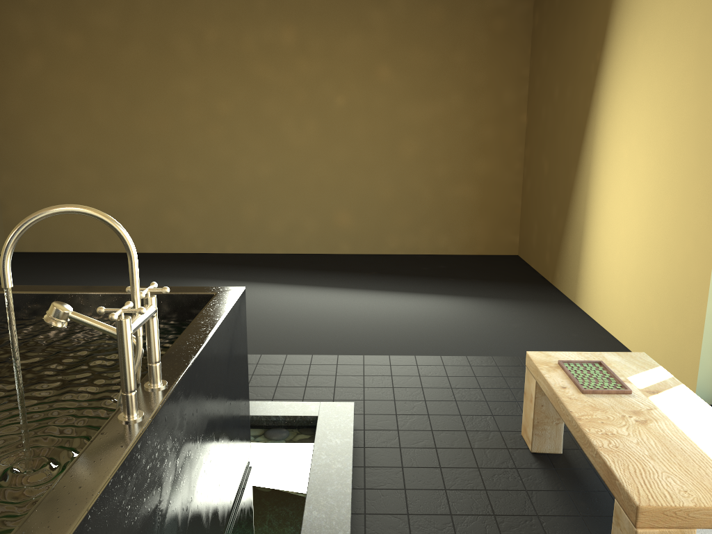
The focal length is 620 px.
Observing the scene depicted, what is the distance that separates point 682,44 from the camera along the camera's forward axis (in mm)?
3227

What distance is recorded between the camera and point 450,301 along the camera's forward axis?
4869 mm

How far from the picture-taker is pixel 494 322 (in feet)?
14.3

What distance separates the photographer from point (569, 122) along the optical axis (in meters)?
4.97

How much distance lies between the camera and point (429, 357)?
371 centimetres

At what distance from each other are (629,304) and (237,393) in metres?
2.67

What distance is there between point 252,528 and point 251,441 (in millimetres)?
594

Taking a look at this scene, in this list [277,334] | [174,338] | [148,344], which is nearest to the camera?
[148,344]

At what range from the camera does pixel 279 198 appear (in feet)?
21.3

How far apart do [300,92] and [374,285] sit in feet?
7.34

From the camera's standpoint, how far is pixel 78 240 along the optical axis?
6596 mm

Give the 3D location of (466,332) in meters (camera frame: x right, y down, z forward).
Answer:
(0.74, 0.50, 4.14)

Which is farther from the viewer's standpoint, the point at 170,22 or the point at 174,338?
the point at 170,22

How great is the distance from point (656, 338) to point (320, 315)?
2.20 m

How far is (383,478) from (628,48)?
3073 millimetres

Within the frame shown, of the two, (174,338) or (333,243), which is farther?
(333,243)

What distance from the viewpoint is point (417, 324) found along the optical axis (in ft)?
14.1

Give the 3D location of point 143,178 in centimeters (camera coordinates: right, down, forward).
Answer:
(-222, -83, 645)

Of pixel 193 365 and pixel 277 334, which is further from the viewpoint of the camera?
pixel 277 334

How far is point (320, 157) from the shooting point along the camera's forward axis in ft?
20.9

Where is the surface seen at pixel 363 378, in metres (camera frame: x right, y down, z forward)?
(0.04, 0.67, 3.39)

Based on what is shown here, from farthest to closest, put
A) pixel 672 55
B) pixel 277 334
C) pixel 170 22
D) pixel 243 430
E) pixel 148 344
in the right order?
1. pixel 170 22
2. pixel 277 334
3. pixel 672 55
4. pixel 243 430
5. pixel 148 344

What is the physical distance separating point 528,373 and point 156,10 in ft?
17.3
